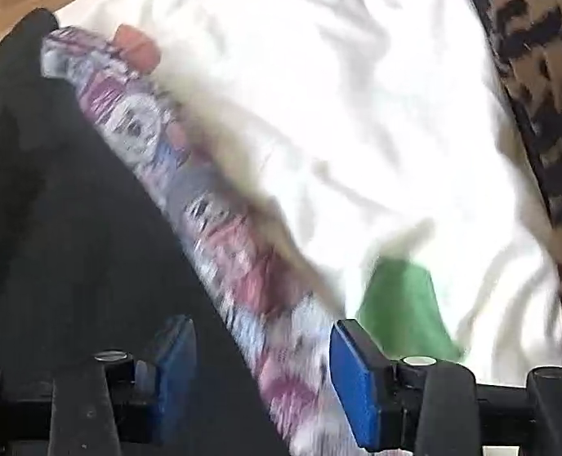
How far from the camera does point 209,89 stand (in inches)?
13.12

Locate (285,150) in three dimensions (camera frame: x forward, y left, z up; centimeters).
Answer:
(29.6, -0.2, 3.8)

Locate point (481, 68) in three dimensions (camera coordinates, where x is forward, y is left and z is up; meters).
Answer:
(0.267, -0.093, 0.073)

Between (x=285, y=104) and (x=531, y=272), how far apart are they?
0.496ft

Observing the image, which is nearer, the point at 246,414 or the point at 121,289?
the point at 246,414

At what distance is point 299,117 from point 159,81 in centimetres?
10.0

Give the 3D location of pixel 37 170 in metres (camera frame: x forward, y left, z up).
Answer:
(0.324, 0.137, 0.031)

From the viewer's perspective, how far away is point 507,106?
0.254 m

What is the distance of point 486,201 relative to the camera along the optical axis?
24.3 centimetres

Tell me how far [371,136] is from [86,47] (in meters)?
0.168

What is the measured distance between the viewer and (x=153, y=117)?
291 millimetres

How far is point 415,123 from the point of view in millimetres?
278

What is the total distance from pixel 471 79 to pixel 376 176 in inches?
2.54

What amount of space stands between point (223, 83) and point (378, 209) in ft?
0.404

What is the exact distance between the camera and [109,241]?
0.284m

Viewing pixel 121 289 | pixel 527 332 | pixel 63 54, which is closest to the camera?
pixel 527 332

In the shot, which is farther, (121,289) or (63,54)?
(63,54)

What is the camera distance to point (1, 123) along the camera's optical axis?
347mm

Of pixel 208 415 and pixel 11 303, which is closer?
pixel 208 415

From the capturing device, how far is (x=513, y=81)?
0.740 feet

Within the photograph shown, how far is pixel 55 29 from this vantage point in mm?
361

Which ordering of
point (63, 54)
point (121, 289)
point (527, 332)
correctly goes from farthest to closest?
point (63, 54) → point (121, 289) → point (527, 332)

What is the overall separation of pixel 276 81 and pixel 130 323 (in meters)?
0.146
